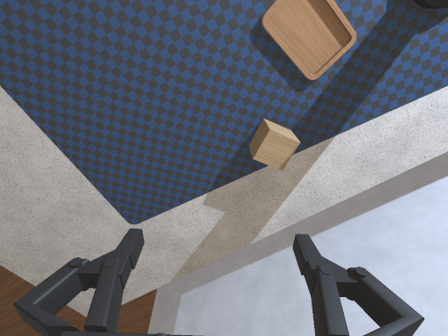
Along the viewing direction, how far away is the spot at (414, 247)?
Approx. 540 mm.
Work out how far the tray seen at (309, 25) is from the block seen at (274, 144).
Approx. 158 mm.
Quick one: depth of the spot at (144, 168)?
Approx. 415 mm.
